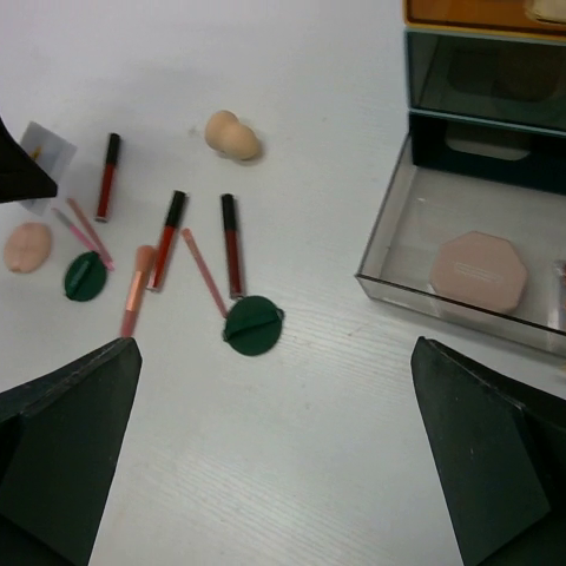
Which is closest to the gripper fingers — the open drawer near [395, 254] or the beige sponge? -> the open drawer
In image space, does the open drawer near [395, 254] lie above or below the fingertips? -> above
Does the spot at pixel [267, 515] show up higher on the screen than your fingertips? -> no
